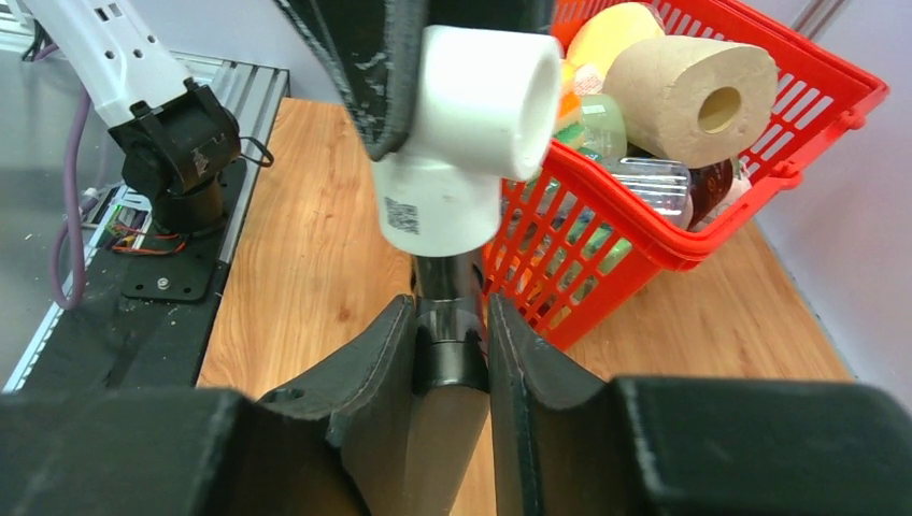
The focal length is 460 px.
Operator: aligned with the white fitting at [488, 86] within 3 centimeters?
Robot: No
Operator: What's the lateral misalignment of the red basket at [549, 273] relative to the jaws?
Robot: Right: 8.5 centimeters
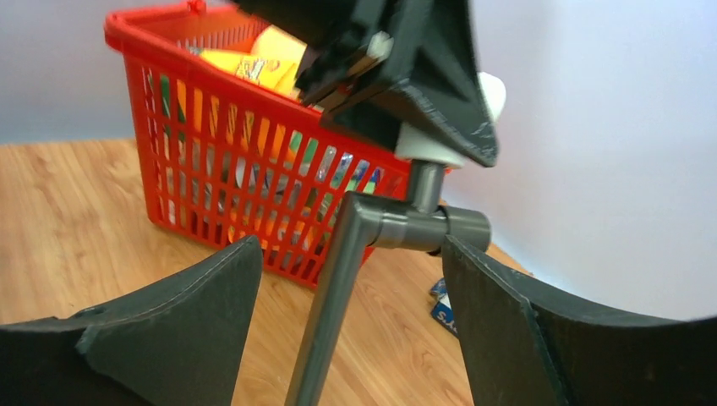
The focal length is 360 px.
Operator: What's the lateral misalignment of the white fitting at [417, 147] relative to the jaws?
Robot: Right: 3.8 centimeters
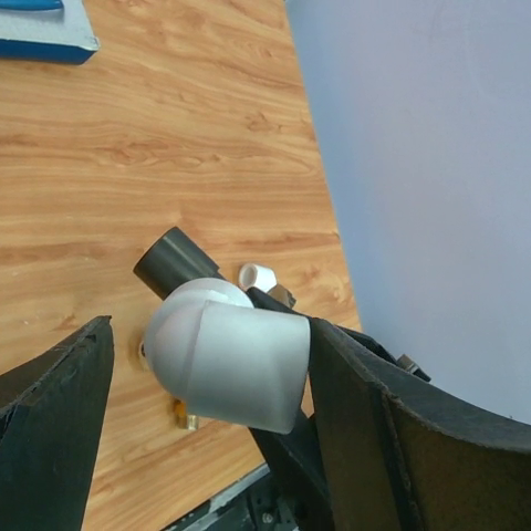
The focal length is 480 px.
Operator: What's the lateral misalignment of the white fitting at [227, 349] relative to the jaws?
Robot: Right: 0.5 centimeters
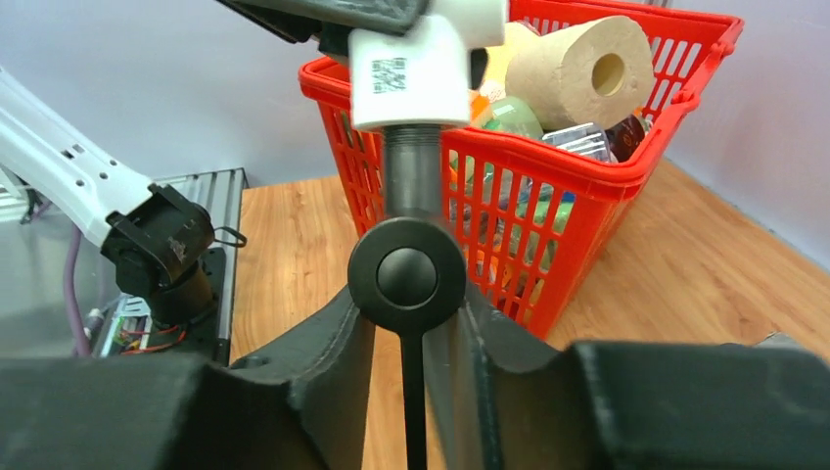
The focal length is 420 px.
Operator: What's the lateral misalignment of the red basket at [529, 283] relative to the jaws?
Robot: Right: 11.1 centimeters
